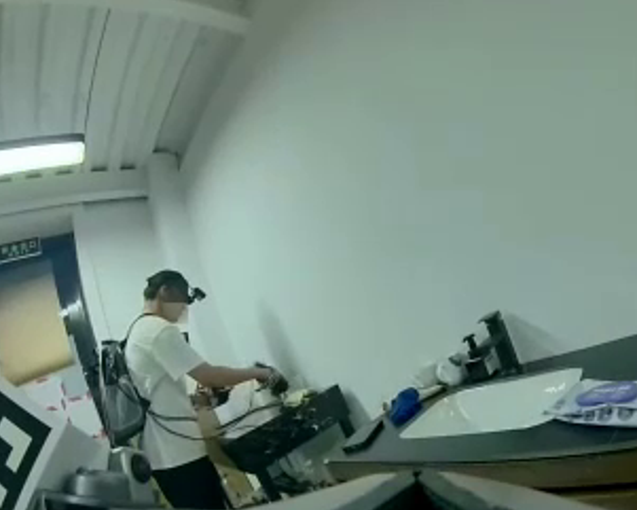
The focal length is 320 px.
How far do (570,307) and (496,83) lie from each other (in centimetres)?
65.6

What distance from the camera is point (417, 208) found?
0.999 metres

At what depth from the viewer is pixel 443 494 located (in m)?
0.069

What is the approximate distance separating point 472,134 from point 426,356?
0.728 meters

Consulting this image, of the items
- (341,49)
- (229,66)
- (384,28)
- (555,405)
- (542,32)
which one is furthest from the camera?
(229,66)

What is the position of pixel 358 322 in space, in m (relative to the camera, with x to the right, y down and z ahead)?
(0.153, 0.266, 1.248)

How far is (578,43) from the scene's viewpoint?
589 millimetres

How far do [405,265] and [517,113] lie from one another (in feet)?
1.909

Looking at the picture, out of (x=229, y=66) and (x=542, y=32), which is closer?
(x=542, y=32)

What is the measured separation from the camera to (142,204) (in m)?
2.811

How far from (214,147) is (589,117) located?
208.8cm

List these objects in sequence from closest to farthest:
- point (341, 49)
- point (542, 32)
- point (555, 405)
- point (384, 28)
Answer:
point (555, 405), point (542, 32), point (384, 28), point (341, 49)

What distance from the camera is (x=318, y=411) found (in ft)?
4.095

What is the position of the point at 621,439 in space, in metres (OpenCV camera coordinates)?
(0.371, 0.223, 0.237)

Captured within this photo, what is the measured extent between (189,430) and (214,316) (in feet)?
3.853

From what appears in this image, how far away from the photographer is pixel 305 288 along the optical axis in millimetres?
1509

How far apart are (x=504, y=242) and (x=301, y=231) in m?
0.918

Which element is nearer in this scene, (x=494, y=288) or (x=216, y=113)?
(x=494, y=288)

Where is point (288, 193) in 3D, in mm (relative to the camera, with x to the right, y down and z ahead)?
(-140, -285, 1550)

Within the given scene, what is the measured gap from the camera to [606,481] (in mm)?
235

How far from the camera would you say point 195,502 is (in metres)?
1.209

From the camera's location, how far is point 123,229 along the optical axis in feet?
8.803

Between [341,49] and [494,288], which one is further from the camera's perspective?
[341,49]
